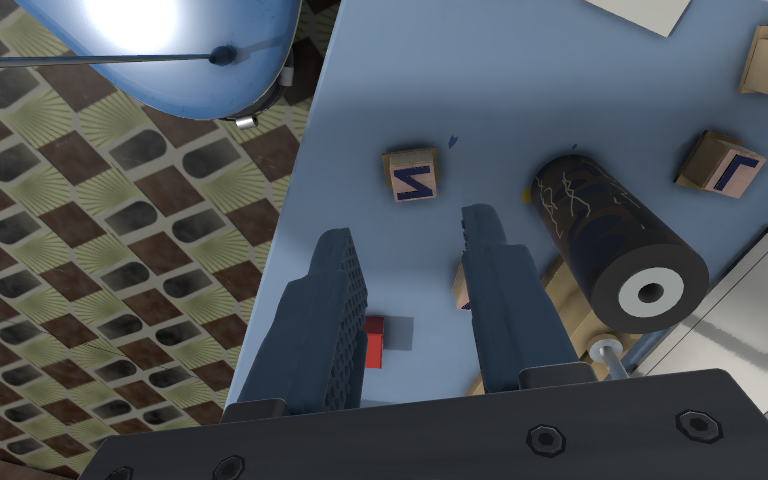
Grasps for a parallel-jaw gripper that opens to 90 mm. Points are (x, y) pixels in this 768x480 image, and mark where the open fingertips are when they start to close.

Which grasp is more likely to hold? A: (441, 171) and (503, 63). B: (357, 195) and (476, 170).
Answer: B

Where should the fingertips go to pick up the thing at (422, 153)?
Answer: [[406, 130], [415, 205]]

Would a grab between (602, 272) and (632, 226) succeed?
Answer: No

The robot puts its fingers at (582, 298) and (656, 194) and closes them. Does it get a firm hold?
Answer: Yes

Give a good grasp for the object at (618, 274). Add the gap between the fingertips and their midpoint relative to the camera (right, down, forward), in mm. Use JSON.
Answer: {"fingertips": [[551, 291], [688, 204]], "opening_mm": 63, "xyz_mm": [98, 4, 188]}

